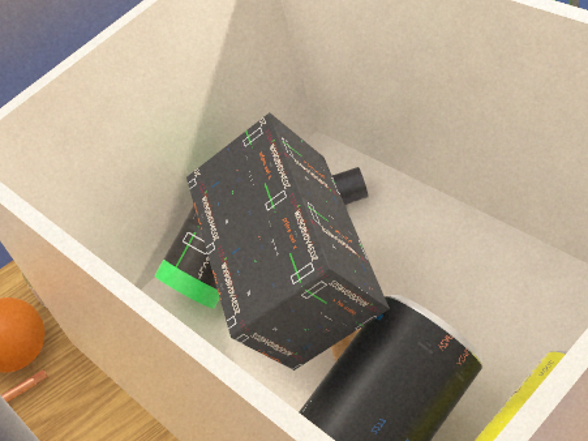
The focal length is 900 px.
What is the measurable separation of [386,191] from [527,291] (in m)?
0.152

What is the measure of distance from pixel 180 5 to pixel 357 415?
12.54 inches

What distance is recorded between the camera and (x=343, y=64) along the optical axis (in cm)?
72.3

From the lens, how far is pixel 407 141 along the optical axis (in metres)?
0.733

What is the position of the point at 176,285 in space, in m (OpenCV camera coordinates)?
(-0.089, 0.049, 0.680)

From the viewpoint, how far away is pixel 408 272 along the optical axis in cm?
70.2

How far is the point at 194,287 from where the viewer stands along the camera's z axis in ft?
2.232

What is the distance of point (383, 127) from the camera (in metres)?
0.744

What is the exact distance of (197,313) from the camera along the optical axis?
0.720 meters

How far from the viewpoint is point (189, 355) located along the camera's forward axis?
42.5cm

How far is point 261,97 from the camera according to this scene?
0.756m

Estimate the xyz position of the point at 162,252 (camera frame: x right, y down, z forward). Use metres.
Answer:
(-0.110, 0.027, 0.749)

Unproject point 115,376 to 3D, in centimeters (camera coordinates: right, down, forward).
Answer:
(-13.4, 11.7, 67.3)

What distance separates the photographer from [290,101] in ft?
2.577
